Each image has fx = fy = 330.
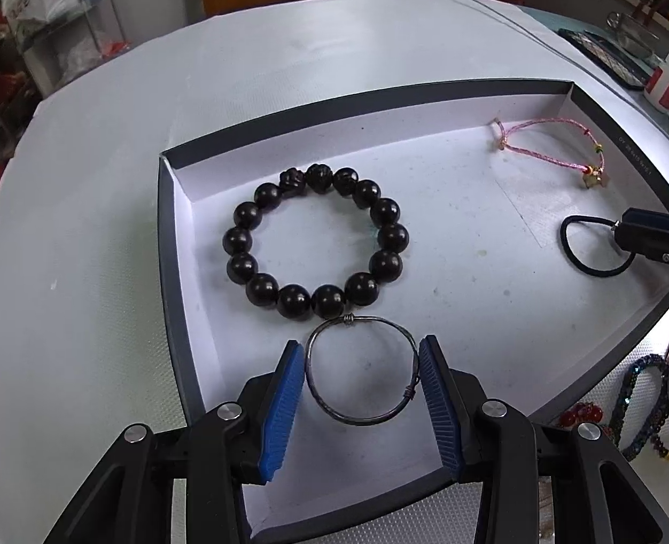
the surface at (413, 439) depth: 118 millimeters
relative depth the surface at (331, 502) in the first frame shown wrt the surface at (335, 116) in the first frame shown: -54 millimeters
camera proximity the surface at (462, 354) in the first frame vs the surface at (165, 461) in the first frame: the surface at (165, 461) in the first frame
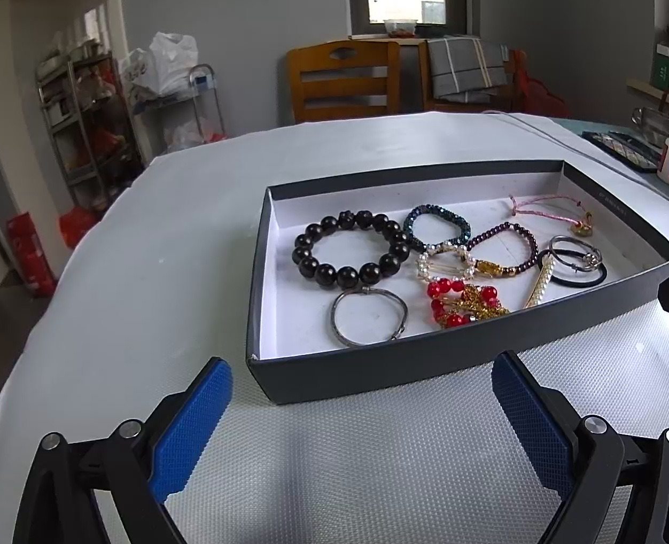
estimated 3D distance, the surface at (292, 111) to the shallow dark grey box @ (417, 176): 1126 millimeters
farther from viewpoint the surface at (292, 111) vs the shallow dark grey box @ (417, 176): the surface at (292, 111)
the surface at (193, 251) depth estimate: 279 millimeters
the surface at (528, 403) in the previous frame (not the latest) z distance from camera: 121 millimeters
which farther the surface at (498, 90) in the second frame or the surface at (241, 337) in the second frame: the surface at (498, 90) in the second frame
